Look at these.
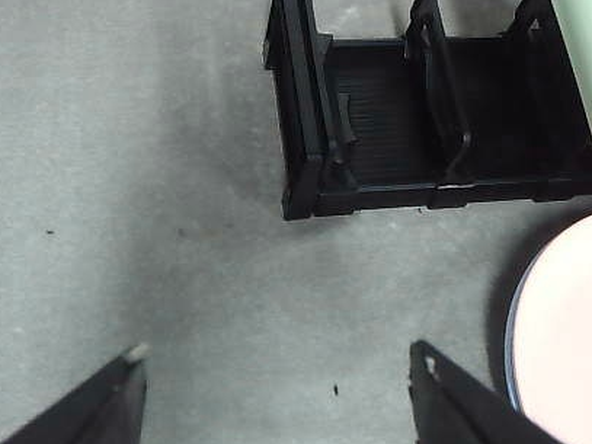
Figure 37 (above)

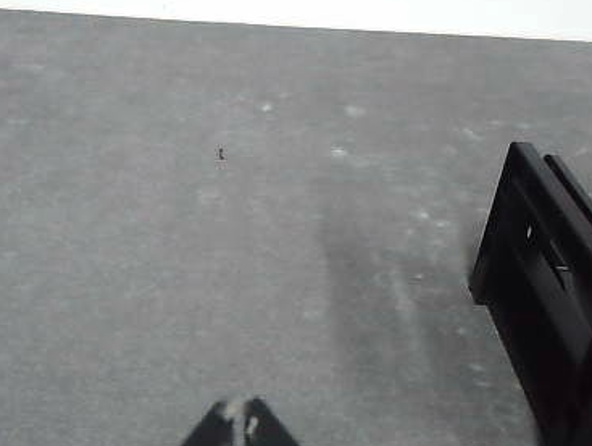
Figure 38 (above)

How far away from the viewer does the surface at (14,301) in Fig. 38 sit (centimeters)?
32.6 centimeters
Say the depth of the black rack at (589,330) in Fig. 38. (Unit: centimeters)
25.9 centimeters
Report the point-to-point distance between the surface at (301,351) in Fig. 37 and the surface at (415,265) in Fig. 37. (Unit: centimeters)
8.7 centimeters
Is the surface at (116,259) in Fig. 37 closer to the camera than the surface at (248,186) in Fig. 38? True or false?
True
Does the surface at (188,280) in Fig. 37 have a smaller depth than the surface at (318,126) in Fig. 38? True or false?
True
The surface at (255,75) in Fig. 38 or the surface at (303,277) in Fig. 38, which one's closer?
The surface at (303,277) in Fig. 38
